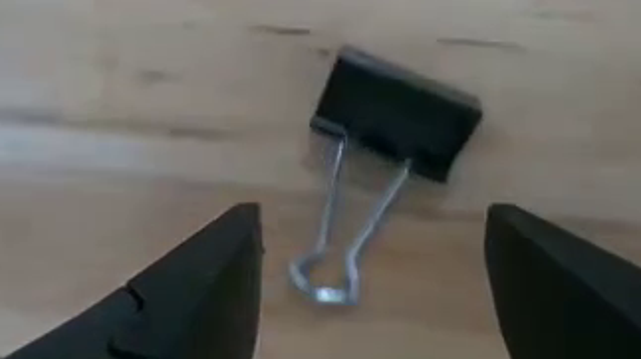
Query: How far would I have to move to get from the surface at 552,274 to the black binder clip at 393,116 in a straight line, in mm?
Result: 66 mm.
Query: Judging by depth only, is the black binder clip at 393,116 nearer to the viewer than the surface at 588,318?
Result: No.
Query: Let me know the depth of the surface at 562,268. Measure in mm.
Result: 81 mm.
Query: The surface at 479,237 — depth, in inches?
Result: 6 in.
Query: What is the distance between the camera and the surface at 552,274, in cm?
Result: 8 cm.
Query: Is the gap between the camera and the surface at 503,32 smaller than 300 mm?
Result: Yes.
